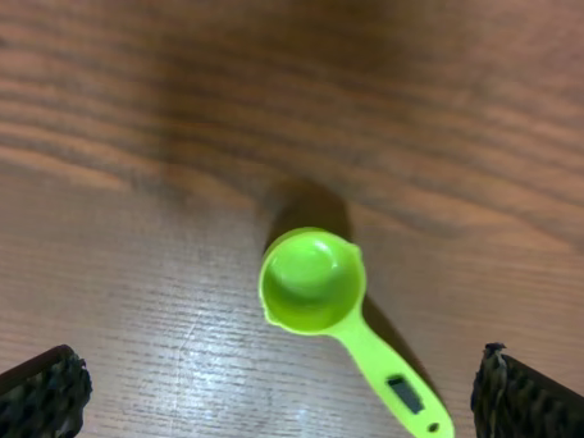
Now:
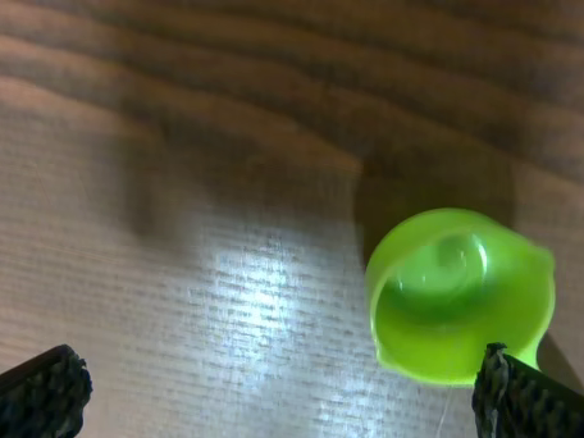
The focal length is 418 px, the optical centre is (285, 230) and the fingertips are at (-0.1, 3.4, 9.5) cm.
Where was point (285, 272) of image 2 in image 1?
[210, 275]
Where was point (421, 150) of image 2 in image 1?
[291, 193]
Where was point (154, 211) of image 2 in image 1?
[123, 236]
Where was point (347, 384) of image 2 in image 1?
[255, 354]
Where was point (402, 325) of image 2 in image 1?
[285, 303]
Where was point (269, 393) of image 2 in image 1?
[202, 366]
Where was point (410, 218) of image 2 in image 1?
[285, 233]
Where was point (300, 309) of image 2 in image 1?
[221, 300]
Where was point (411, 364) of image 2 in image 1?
[288, 323]
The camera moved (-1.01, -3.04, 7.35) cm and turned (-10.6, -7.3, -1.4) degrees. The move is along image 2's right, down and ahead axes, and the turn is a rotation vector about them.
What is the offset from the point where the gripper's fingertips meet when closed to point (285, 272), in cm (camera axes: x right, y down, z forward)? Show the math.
Same point in image 1: (210, 275)
Lens distortion: small
Corrected for the turn = (210, 275) rotated by (10.6, 7.3, 1.4) degrees = (264, 196)
Disparity in y = 196 - 272 = -76 px
Pixels from centre = 196 - 230 = -34 px
Depth = (focal length · move down - pixels from centre · move ahead) / disparity = (418 · (-3.04) - (-34) · 7.35) / (-76) = (-1270.72 - (-249.9)) / (-76) = -1020.82 / (-76) = 13.4 cm
Right of the camera = (x - centre x) · depth / focal length = (285 - 285) · 13.4 / 418 = 0.0 cm
Down from the camera = (y - centre y) · depth / focal length = (272 - 230) · 13.4 / 418 = 1.3 cm
From the fingertips = (right, down, depth) - fingertips = (0.0, 1.3, 13.4) - (-0.1, 3.4, 9.5) = (0.1, -2.1, 3.9) cm
Between the fingers? no
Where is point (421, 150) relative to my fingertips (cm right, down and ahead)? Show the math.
Same point in image 1: (291, 193)
Lens distortion: small
Corrected for the turn = (291, 193) rotated by (10.6, 7.3, 1.4) degrees = (348, 113)
Disparity in x = 348 - 421 = -73 px
Pixels from centre = 348 - 285 = 63 px
Depth = (focal length · move right - pixels from centre · move ahead) / disparity = (418 · (-1.01) - 63 · 7.35) / (-73) = (-422.18 - 463.05) / (-73) = -885.23 / (-73) = 12.1 cm
Right of the camera = (x - centre x) · depth / focal length = (421 - 285) · 12.1 / 418 = 3.9 cm
Down from the camera = (y - centre y) · depth / focal length = (150 - 230) · 12.1 / 418 = -2.3 cm
From the fingertips = (right, down, depth) - fingertips = (3.9, -2.3, 12.1) - (-0.1, 3.4, 9.5) = (4.0, -5.7, 2.6) cm
Between the fingers? no
